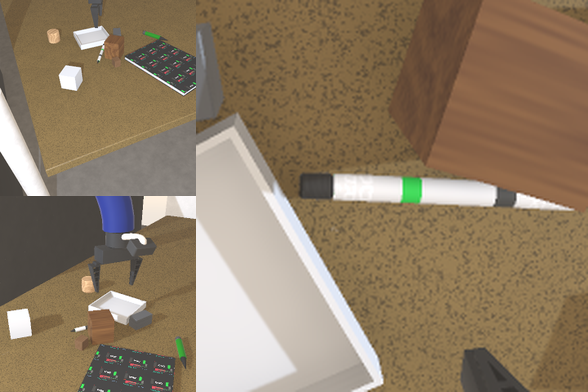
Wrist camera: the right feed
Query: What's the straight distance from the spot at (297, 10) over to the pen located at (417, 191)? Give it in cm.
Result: ~7.8 cm
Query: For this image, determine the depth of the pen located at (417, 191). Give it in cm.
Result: About 22.9 cm.
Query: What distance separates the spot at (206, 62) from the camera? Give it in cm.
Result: That's 18.3 cm.
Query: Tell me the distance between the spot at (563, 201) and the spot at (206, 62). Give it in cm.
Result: Looks like 11.5 cm.
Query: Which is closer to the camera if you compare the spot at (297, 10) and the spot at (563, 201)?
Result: The spot at (563, 201), by the look of it.
